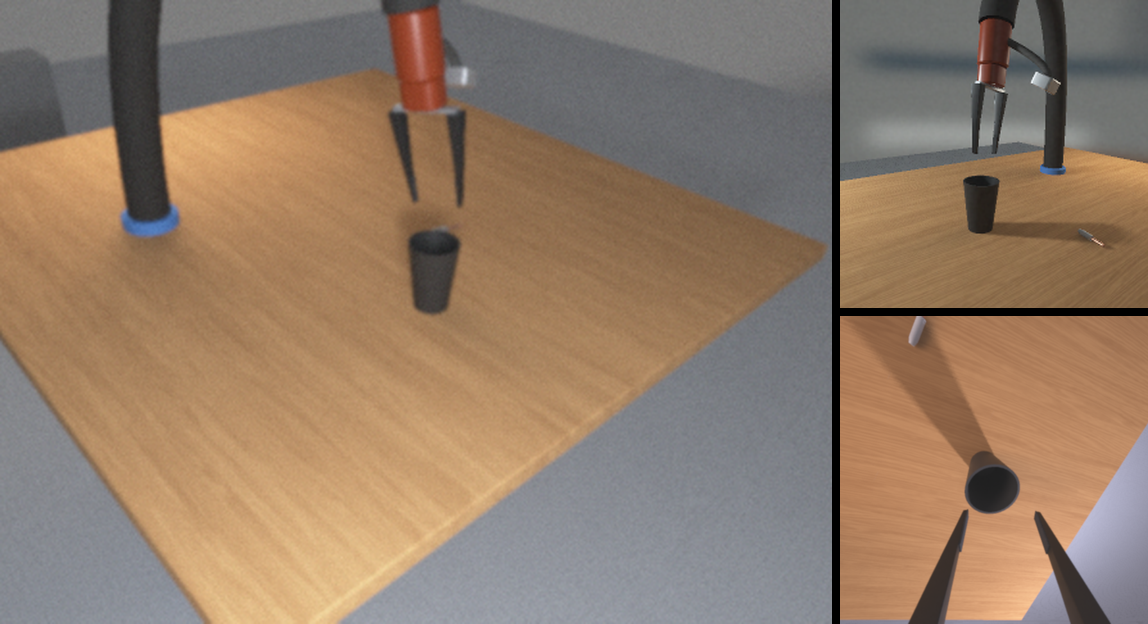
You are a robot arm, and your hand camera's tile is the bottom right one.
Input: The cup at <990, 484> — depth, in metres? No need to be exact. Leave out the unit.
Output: 0.27
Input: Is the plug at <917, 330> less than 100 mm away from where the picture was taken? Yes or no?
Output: no
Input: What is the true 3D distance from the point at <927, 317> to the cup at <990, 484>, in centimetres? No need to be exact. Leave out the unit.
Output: 25
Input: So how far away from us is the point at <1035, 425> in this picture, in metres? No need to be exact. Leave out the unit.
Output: 0.28
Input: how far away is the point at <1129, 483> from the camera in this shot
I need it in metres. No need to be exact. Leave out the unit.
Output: 1.63
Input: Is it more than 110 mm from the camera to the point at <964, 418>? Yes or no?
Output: yes
